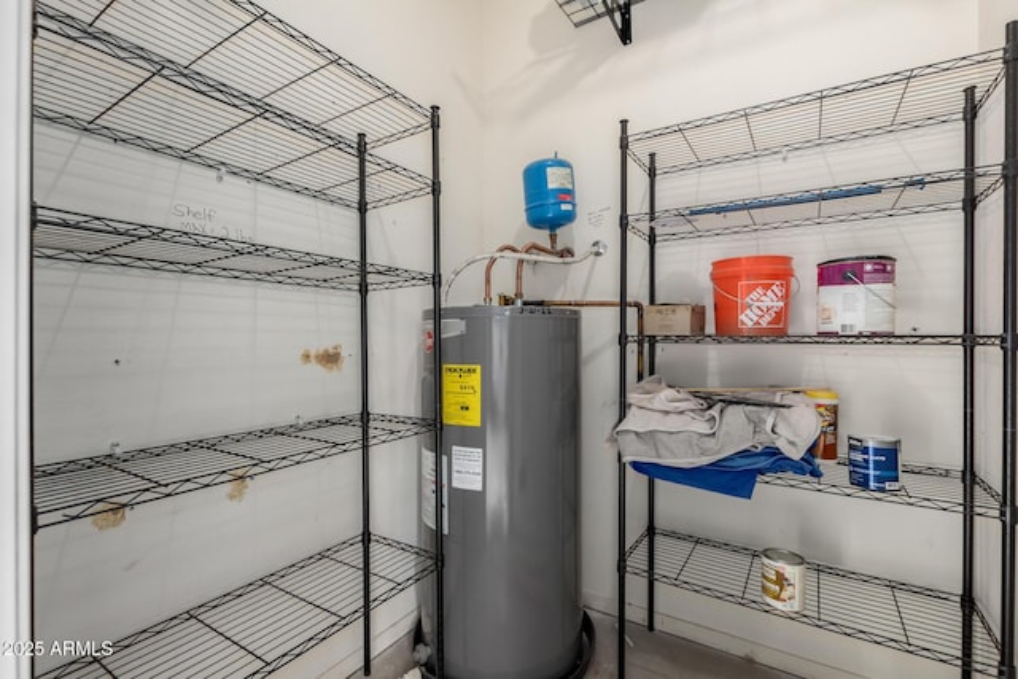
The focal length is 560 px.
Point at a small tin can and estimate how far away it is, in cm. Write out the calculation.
Position in the image: (783, 579)
Edges: (773, 547), (792, 609)
Size in the image = sqrt((792 - 773)**2 + (609 - 547)**2) = 65 px
Physical size ~ 19.6 cm
Depth = focal length * physical size / size in the image = 560 * 19.6 / 65 = 168.9 cm
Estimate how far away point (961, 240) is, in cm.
170.9
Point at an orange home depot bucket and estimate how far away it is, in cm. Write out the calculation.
Position in the image: (753, 294)
Edges: (727, 334), (778, 255)
Size in the image = sqrt((778 - 727)**2 + (334 - 255)**2) = 94 px
Physical size ~ 28.7 cm
Depth = focal length * physical size / size in the image = 560 * 28.7 / 94 = 171.0 cm
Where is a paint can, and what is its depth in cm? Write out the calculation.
Position in the image: (856, 296)
Edges: (819, 333), (891, 258)
Size in the image = sqrt((891 - 819)**2 + (333 - 258)**2) = 104 px
Physical size ~ 29.1 cm
Depth = focal length * physical size / size in the image = 560 * 29.1 / 104 = 156.7 cm
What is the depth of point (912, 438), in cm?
177.0
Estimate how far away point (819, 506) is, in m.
1.896
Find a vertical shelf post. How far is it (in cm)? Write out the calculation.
Position in the image: (652, 368)
Edges: (652, 153), (652, 630)
Size in the image = 630 - 153 = 477 px
Physical size ~ 183.4 cm
Depth = focal length * physical size / size in the image = 560 * 183.4 / 477 = 215.3 cm
